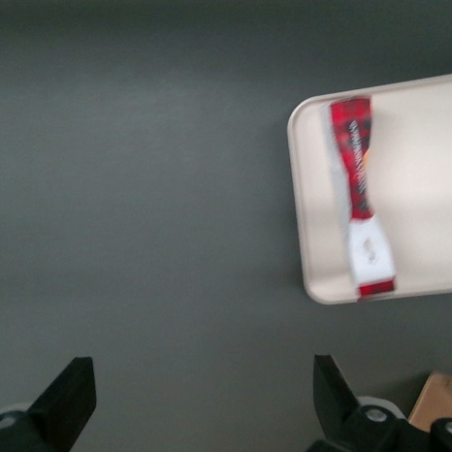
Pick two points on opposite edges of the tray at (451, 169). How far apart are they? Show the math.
True size ≈ 27.1 cm
Opposite edges: (410, 82), (431, 292)
Size in the image = sqrt((431 - 410)^2 + (292 - 82)^2) = 211 px
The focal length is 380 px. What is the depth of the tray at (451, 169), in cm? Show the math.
Depth = focal length * true size / size in the image = 380 * 27.1 / 211 = 48.8 cm
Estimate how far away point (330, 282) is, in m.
0.513
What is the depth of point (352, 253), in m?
0.420
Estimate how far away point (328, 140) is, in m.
0.471
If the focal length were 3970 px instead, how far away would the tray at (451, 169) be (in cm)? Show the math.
Depth = focal length * true size / size in the image = 3970 * 27.1 / 211 = 509.9 cm
